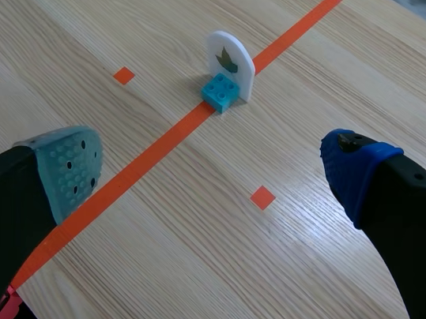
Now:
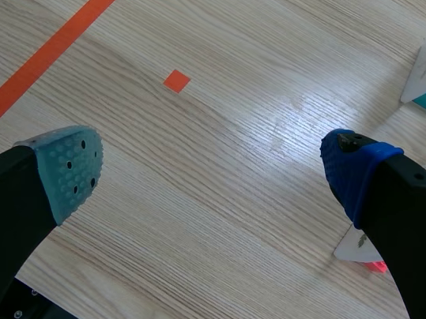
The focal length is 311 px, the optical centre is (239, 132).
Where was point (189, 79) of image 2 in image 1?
[274, 197]
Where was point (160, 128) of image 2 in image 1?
[243, 244]
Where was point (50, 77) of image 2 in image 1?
[151, 178]
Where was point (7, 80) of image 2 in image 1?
[115, 175]
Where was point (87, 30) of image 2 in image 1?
[189, 137]
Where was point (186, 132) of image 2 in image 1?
[266, 252]
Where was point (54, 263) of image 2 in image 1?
out of view
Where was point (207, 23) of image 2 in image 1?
[295, 142]
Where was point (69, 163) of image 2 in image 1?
on the gripper
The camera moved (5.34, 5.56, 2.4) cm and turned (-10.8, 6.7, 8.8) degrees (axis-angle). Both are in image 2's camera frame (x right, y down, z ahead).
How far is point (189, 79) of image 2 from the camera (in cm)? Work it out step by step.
In image 1: (274, 197)
Lens distortion: small
Without the rotation = (274, 197) rotated by (10.8, -6.7, -8.8) degrees = (242, 134)
Parallax in y = 134 − 79 = 55 px
Pixels from centre = 134 − 132 = 2 px
Depth = (focal length × move down − pixels from centre × move ahead) ÷ parallax = (311 × 5.56 − 2 × 2.4) ÷ 55 = (1729.16 − 4.8) ÷ 55 = 1724.36 ÷ 55 = 31.4 cm
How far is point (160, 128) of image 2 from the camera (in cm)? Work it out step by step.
In image 1: (243, 244)
Lens distortion: small
Without the rotation = (243, 244) rotated by (10.8, -6.7, -8.8) degrees = (219, 183)
Parallax in x = 219 − 160 = 59 px
Pixels from centre = 219 − 239 = -20 px
Depth = (focal length × move right − pixels from centre × move ahead) ÷ parallax = (311 × 5.34 − (-20) × 2.4) ÷ 59 = (1660.74 − (-48)) ÷ 59 = 1708.74 ÷ 59 = 29.0 cm
